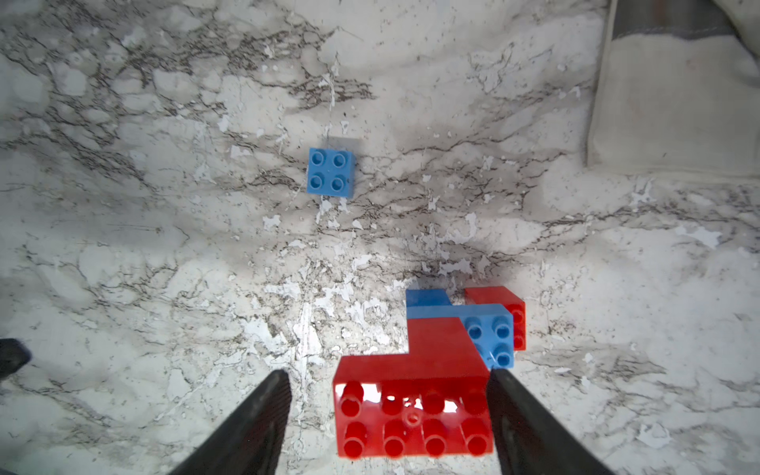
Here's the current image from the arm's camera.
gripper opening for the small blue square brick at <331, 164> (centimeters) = 3.4
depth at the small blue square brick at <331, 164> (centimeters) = 19.8
